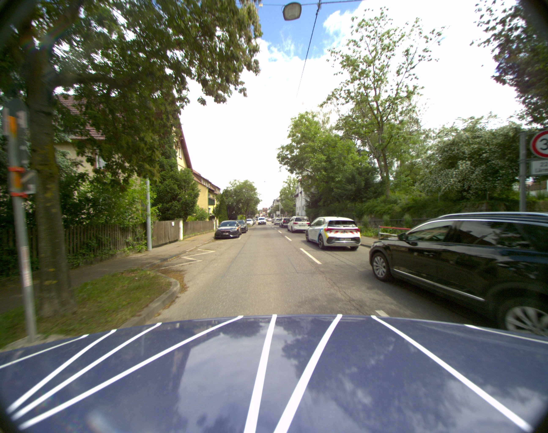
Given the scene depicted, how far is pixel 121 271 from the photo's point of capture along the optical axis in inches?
241

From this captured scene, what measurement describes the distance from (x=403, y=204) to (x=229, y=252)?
12.5 meters

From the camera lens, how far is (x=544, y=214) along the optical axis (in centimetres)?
955

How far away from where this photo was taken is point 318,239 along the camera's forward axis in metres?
9.31

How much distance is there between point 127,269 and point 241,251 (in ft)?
15.2

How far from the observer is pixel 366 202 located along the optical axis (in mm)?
19829

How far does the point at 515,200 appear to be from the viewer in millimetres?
10085

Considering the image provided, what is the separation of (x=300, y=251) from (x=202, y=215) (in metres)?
16.5

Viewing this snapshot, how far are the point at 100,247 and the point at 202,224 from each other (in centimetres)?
1184

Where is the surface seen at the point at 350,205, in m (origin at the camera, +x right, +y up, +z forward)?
(9.46, 1.67, 24.05)

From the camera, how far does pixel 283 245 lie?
35.7 feet

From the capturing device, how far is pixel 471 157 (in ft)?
32.7

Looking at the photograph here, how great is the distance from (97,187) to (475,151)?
16.0 m

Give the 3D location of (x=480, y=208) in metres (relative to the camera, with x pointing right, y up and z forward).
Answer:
(9.80, 0.49, 9.16)

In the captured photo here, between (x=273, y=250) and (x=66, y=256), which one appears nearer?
(x=66, y=256)

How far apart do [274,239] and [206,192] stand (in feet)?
69.8

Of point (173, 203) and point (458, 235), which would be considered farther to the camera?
point (173, 203)

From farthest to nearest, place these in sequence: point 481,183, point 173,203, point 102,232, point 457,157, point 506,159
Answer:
point 173,203
point 457,157
point 481,183
point 506,159
point 102,232

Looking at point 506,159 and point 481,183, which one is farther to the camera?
point 481,183

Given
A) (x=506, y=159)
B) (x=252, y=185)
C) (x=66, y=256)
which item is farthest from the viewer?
(x=252, y=185)

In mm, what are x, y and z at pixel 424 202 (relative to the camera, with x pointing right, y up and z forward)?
(9654, 1034, 12429)

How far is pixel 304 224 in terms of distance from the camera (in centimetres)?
1808

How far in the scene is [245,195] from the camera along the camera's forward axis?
30.8 m
